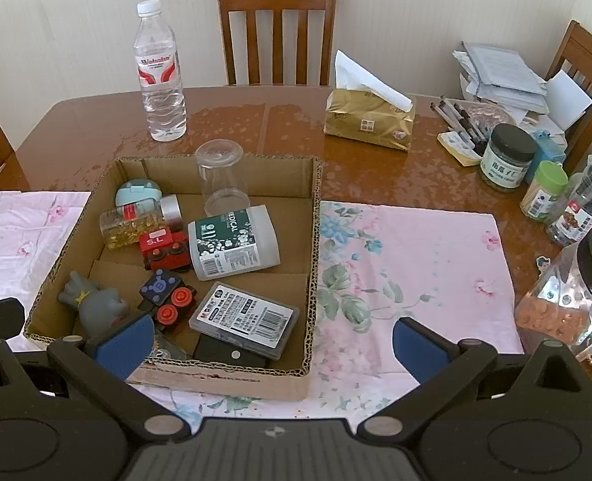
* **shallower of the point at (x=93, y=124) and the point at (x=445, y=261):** the point at (x=445, y=261)
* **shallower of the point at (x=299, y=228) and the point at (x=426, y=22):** the point at (x=299, y=228)
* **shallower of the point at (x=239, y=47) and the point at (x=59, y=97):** the point at (x=239, y=47)
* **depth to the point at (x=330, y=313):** 370mm
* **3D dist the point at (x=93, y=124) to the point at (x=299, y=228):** 453mm
